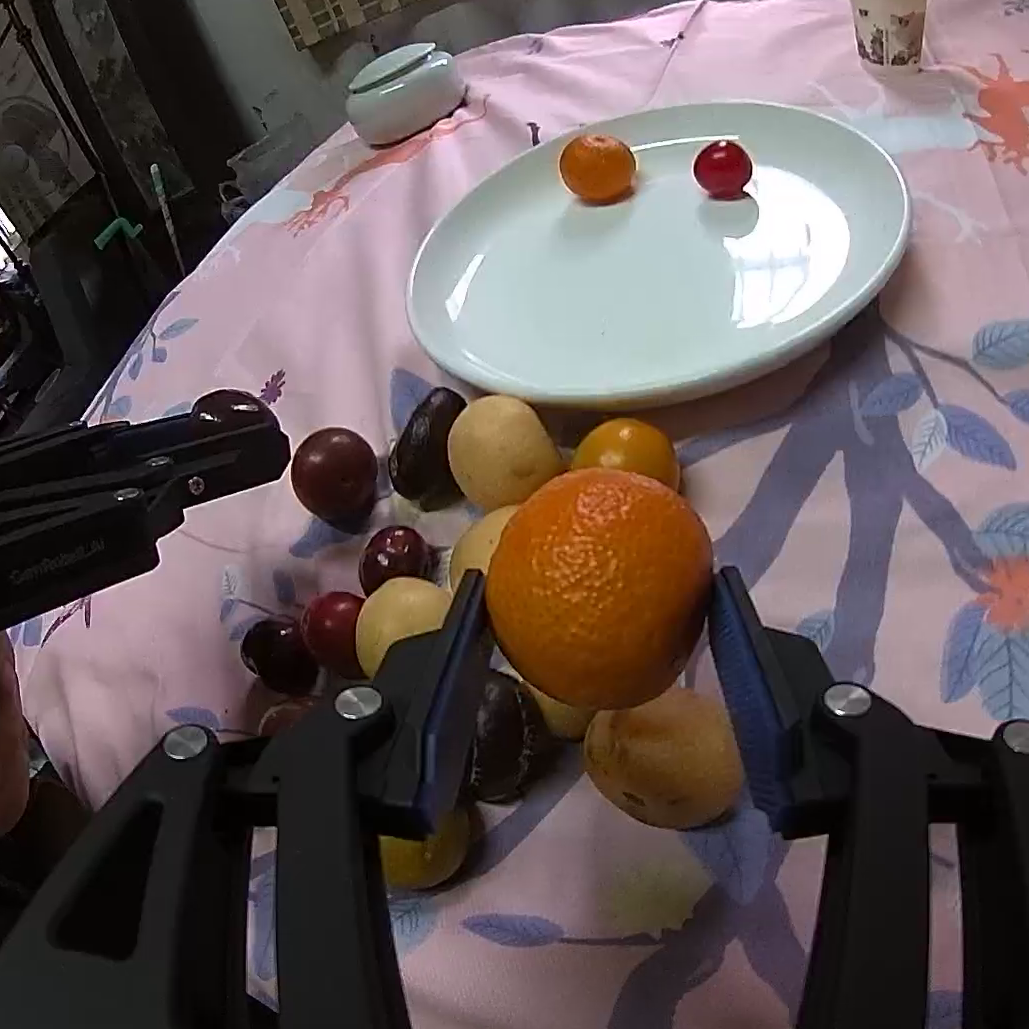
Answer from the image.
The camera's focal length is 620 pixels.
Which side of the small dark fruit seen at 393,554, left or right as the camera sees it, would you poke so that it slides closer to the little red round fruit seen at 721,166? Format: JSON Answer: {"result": "left"}
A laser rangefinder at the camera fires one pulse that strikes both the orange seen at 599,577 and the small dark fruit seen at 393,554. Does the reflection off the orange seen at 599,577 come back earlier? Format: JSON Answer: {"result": "yes"}
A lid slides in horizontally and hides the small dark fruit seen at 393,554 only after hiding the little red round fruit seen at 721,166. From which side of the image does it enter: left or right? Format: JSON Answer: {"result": "right"}
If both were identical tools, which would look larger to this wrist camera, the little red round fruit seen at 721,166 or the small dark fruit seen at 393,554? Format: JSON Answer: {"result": "the small dark fruit"}
